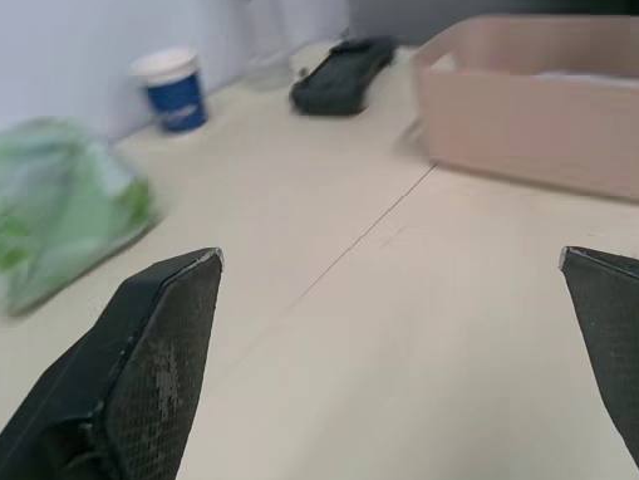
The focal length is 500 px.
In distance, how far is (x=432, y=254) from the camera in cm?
35.8

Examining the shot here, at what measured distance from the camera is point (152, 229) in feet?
1.51

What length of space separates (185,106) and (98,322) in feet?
1.81

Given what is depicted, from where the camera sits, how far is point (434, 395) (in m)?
0.27

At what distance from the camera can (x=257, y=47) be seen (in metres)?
0.68

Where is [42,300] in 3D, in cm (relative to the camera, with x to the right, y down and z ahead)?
(-21.6, 4.7, 40.1)

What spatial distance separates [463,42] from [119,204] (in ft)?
1.21

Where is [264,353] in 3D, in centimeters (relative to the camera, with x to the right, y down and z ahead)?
(-3.4, 6.9, 31.2)

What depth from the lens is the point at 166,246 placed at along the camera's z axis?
43.3 centimetres

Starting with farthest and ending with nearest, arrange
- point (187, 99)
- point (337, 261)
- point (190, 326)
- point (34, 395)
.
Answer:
point (187, 99) > point (337, 261) > point (190, 326) > point (34, 395)

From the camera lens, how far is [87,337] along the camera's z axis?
0.222 feet

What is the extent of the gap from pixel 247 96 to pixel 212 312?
65.6 centimetres

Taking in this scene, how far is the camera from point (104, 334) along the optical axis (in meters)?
0.07

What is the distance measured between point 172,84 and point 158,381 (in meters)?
0.55

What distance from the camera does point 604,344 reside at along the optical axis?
86 millimetres

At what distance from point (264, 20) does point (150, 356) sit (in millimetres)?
668

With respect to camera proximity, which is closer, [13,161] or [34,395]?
[34,395]

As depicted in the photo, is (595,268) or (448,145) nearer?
(595,268)

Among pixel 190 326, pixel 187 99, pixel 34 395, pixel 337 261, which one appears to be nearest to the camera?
pixel 34 395

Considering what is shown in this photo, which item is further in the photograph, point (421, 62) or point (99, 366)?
point (421, 62)

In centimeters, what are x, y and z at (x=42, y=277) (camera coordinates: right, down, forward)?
(-19.7, 2.6, 36.4)

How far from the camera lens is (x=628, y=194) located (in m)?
0.36

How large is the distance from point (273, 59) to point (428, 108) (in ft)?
1.10
